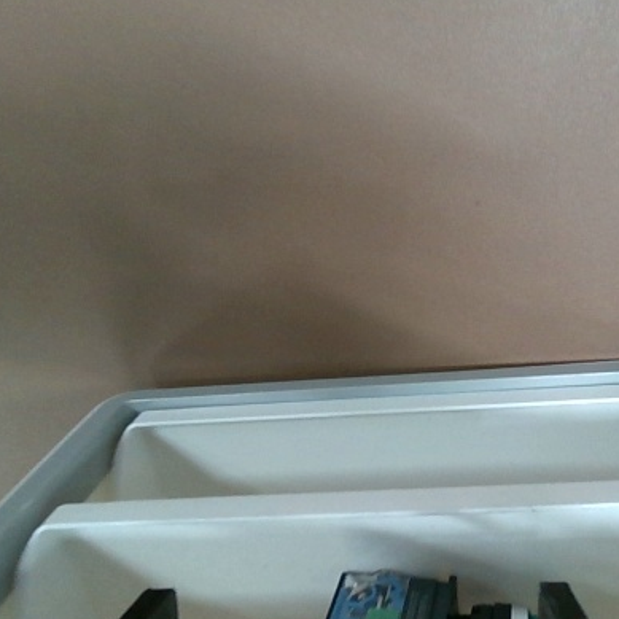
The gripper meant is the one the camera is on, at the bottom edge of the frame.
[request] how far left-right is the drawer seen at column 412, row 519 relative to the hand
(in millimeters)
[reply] That's 14 millimeters right.
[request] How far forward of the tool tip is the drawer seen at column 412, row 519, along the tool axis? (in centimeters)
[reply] Approx. 3 centimeters.
